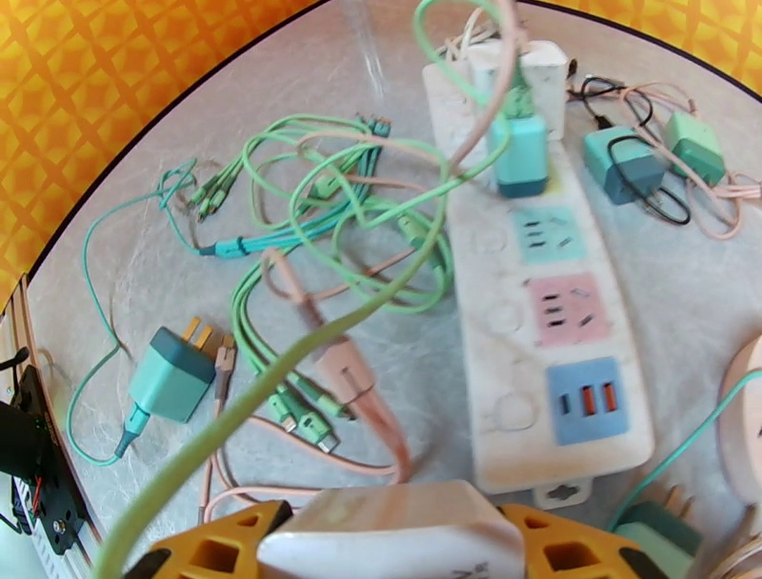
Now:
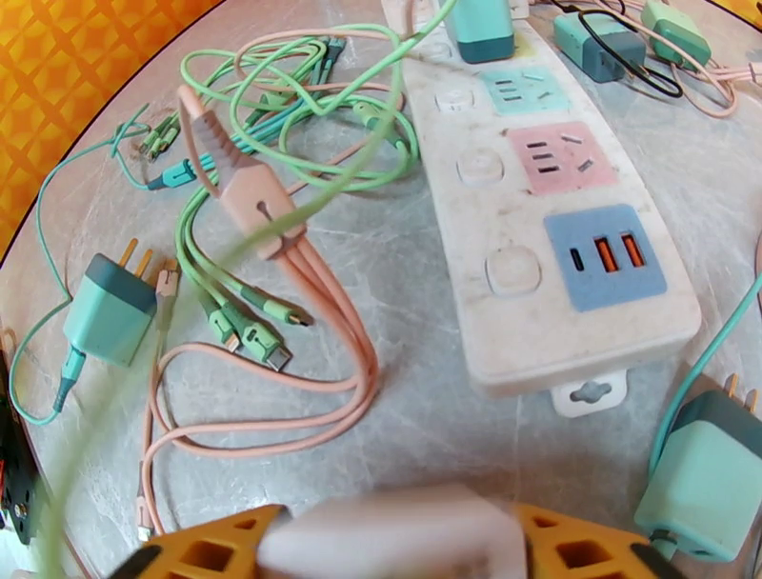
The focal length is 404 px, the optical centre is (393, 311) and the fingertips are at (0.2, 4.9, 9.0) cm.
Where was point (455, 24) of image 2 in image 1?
[498, 163]
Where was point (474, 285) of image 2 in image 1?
[487, 420]
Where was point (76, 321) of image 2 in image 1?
[144, 387]
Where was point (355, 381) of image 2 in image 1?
[392, 471]
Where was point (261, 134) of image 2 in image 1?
[314, 232]
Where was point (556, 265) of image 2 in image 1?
[549, 408]
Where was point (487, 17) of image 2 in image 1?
[526, 161]
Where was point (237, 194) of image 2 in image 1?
[328, 363]
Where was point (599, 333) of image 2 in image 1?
[572, 461]
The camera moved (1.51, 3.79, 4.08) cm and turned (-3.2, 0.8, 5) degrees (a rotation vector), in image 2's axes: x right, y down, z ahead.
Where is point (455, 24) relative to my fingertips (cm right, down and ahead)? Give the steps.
Same point in image 1: (498, 163)
Lens distortion: too large to triangulate
Depth by eye ≈ 13.5 cm
Right of the camera ≈ 2.7 cm
Down from the camera ≈ -12.3 cm
Offset = (right, down, depth) - fingertips = (2.7, -12.3, 13.5) - (0.2, 4.9, 9.0) = (2.5, -17.2, 4.5) cm
Would closing now pinch that exact spot? no
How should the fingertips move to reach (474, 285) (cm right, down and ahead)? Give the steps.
Same point in image 1: (487, 420)
Lens distortion: small
Without the rotation = (487, 420) rotated by (3.2, -0.8, -5) degrees = (488, 388)
Shift in y = 388 - 285 = 103 px
Pixels from centre = 388 - 311 = 77 px
Depth = (focal length * move down - pixels from centre * move ahead) / shift = (404 * 3.79 - 77 * 4.08) / 103 = (1531.16 - 314.16) / 103 = 1217 / 103 = 11.8 cm
Right of the camera = (x - centre x) * depth / focal length = (474 - 393) * 11.8 / 404 = 2.4 cm
Down from the camera = (y - centre y) * depth / focal length = (285 - 311) * 11.8 / 404 = -0.8 cm
Offset = (right, down, depth) - fingertips = (2.4, -0.8, 11.8) - (0.2, 4.9, 9.0) = (2.2, -5.7, 2.8) cm
Would closing now pinch that exact spot? no
